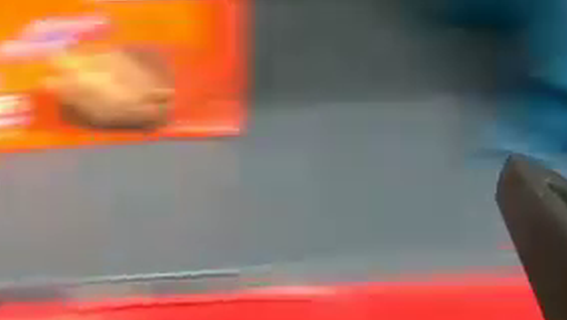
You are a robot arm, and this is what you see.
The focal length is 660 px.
Q1. The surface at (344, 196) to the surface at (364, 318), how far?
A1. around 6.8 centimetres

Q2. Estimate, in the real 3D scene, the distance from the surface at (348, 292) to the surface at (127, 57).
A2. around 15.6 centimetres

Q3. How far away does the surface at (127, 57) sit from the point where this was shot?
A3. around 32.6 centimetres

Q4. I'd like to know which is nearer the camera: the surface at (364, 318) or the surface at (344, 196).
A4. the surface at (364, 318)

